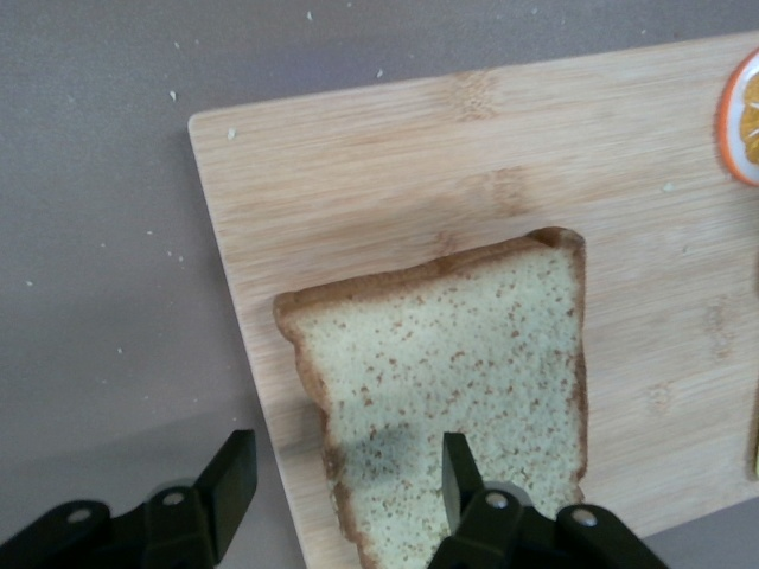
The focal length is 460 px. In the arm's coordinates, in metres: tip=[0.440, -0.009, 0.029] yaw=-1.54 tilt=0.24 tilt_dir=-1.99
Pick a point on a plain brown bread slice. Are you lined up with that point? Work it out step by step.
Plain brown bread slice: pixel (463, 343)
Where the gripper would land: (350, 448)
Error right in the image ≈ 0.042 m
Error up in the image ≈ 0.037 m
Image right, in the arm's axes = (cos(yaw), sin(yaw)) = (cos(-1.54), sin(-1.54)) = (0.031, -1.000)
Image up, in the arm's axes = (-sin(yaw), cos(yaw)) = (1.000, 0.031)
Move = error right × image right + error up × image up = 0.042 × (0.031, -1.000) + 0.037 × (1.000, 0.031) = (0.038, -0.041) m
Target = tip + move = (0.440, -0.009) + (0.038, -0.041) = (0.478, -0.050) m
Length of the move = √(0.038² + (-0.041)²) = 0.056 m
Lined up (within 0.02 m)? 0.056 ≥ 0.02, so no
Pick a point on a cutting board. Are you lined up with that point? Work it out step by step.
Cutting board: pixel (330, 186)
Where the gripper would land: (350, 448)
Error right in the image ≈ -0.002 m
Error up in the image ≈ 0.093 m
Image right, in the arm's axes = (cos(yaw), sin(yaw)) = (cos(-1.54), sin(-1.54)) = (0.031, -1.000)
Image up, in the arm's axes = (-sin(yaw), cos(yaw)) = (1.000, 0.031)
Move = error right × image right + error up × image up = -0.002 × (0.031, -1.000) + 0.093 × (1.000, 0.031) = (0.093, 0.005) m
Target = tip + move = (0.440, -0.009) + (0.093, 0.005) = (0.533, -0.004) m
Length of the move = √(0.093² + 0.005²) = 0.093 m
Lined up (within 0.02 m)? 0.093 ≥ 0.02, so no
